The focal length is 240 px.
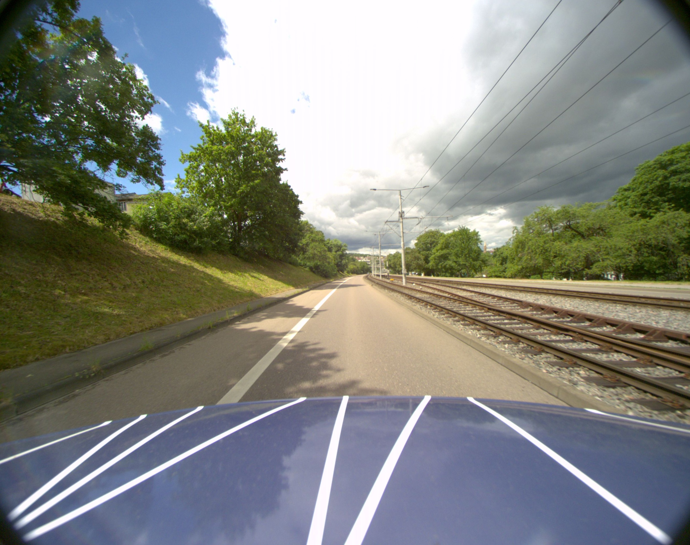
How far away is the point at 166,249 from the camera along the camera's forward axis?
50.9 ft

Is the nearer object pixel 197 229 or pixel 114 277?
pixel 114 277

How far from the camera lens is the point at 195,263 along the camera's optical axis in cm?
1630

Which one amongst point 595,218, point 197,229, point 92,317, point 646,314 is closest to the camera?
point 92,317

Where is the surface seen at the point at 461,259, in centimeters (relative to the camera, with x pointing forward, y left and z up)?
(5321, -2535, 357)

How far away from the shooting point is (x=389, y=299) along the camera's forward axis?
14.5 m

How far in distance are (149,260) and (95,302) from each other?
676 cm

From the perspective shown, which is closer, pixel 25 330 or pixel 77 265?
pixel 25 330

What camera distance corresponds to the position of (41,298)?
6505mm

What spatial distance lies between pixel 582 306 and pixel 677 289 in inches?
463

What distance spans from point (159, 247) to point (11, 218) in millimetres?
6029

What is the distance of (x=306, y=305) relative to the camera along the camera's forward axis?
1302cm

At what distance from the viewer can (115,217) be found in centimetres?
936

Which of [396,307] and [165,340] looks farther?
[396,307]

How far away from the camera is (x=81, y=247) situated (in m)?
10.3

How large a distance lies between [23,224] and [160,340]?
30.9ft

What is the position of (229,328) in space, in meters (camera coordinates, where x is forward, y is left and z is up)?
(7.91, 3.82, -1.75)

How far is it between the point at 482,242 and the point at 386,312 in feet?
207

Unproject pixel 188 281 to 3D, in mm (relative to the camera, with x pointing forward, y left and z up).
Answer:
(12736, 8316, -317)

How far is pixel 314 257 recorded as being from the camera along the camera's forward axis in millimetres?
48482

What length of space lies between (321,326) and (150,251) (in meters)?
12.6

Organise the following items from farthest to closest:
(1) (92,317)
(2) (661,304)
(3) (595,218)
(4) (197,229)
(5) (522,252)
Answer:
(5) (522,252), (3) (595,218), (4) (197,229), (2) (661,304), (1) (92,317)

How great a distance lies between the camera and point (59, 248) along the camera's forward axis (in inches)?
366
